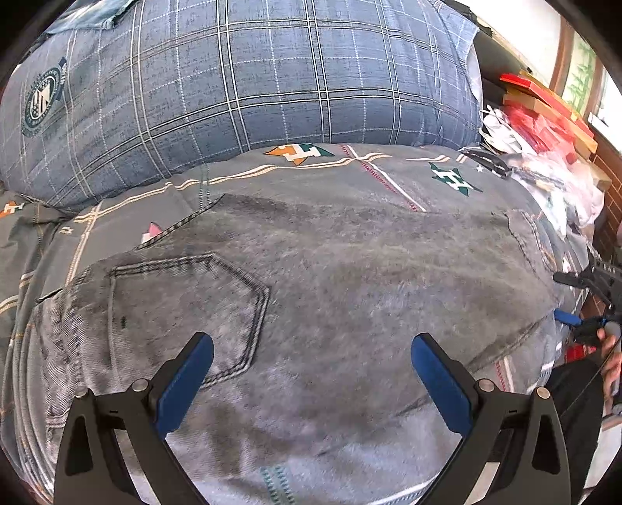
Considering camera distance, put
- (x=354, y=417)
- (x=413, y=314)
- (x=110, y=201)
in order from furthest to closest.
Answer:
(x=110, y=201), (x=413, y=314), (x=354, y=417)

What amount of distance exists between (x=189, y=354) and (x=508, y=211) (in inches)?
16.65

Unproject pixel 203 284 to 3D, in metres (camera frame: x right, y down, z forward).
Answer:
(-0.079, 0.018, 0.165)

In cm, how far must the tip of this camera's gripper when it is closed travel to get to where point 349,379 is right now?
4.7

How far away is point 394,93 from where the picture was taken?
0.347 m

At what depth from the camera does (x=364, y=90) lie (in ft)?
1.095

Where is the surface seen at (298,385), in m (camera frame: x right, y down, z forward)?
(-0.007, 0.074, 0.127)

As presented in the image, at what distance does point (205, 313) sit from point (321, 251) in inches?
4.02

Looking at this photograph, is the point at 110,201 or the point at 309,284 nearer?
the point at 309,284

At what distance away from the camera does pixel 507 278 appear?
0.198 metres

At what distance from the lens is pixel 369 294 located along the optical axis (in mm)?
175

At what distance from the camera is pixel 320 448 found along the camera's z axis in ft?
0.342

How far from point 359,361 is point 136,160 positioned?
0.414m

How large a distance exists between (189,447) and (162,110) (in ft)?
1.315

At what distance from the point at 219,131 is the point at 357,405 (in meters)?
0.386

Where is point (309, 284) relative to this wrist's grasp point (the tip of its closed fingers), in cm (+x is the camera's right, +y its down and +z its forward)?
(0.0, -1.7, 4.4)

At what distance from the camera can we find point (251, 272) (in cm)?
17.8

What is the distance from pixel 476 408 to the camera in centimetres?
5.0

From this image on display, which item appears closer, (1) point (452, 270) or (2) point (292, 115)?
(1) point (452, 270)

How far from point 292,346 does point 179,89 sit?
1.212ft

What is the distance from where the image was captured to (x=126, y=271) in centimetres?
14.7

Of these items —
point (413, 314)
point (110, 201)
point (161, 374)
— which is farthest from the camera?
point (110, 201)

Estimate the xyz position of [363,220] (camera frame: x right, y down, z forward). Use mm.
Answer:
(53, -39, 228)

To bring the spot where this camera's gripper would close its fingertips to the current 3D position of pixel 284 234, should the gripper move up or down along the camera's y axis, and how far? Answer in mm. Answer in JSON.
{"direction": "up", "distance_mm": 57}

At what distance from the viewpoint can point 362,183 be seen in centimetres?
28.1

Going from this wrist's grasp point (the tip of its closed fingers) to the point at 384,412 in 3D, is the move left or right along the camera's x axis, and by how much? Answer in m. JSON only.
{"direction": "right", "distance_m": 0.047}
